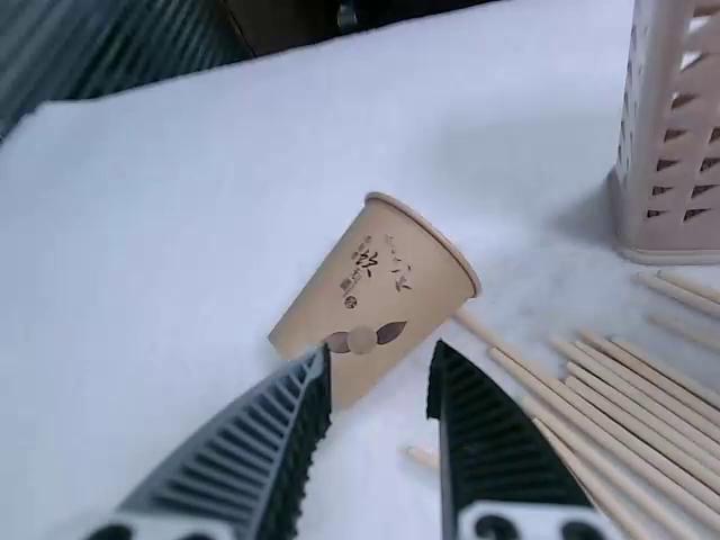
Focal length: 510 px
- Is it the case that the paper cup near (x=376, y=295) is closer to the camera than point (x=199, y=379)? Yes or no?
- Yes
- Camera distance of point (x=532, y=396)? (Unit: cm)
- Point (x=532, y=396) sits about 21 cm away.
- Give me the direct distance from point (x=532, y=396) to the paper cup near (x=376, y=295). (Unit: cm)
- Just about 8 cm.
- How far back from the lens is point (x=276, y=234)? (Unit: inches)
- Depth: 12 in.
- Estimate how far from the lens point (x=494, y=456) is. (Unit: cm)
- Roughly 9 cm from the viewpoint.
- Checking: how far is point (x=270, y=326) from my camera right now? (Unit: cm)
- It's 27 cm away.
